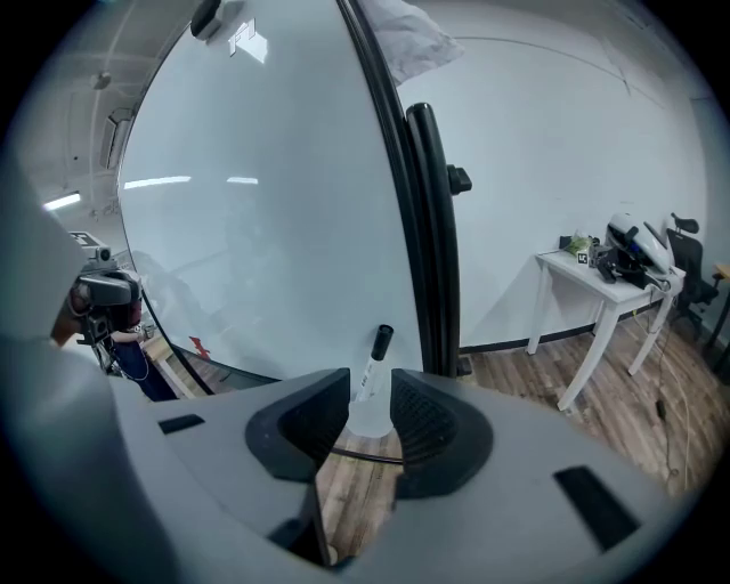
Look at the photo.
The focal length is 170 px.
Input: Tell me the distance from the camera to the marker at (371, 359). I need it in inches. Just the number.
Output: 7.2
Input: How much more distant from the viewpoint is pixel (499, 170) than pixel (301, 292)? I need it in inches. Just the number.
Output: 19.2
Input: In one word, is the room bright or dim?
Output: bright
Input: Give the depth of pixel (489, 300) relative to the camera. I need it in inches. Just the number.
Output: 38.9
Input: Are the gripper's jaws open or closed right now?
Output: partly open
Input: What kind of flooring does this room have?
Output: wood-look planks
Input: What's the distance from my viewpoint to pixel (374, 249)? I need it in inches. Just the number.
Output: 6.1
